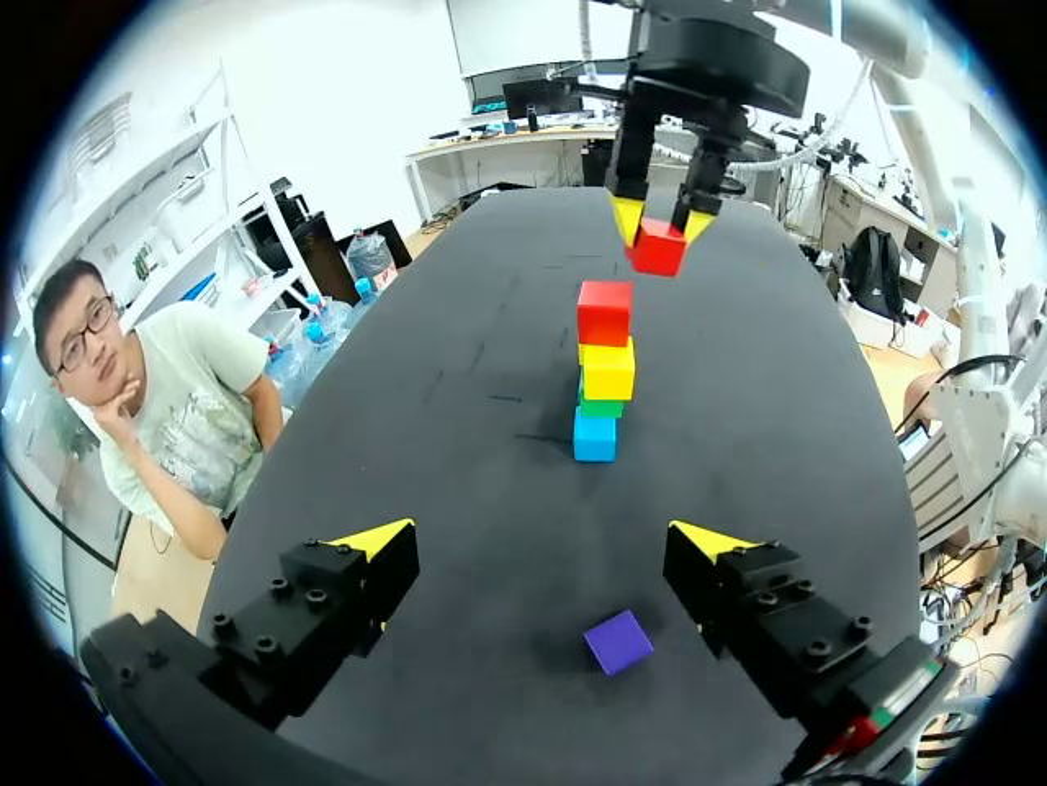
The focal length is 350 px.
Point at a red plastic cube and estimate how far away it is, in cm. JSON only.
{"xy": [660, 246], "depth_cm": 19.6}
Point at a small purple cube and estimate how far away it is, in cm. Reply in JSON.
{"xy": [619, 642], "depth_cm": 15.3}
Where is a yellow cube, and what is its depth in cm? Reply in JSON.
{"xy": [609, 367], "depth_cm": 20.2}
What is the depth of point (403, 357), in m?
0.369
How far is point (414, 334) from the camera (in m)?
0.395
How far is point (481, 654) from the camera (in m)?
0.177
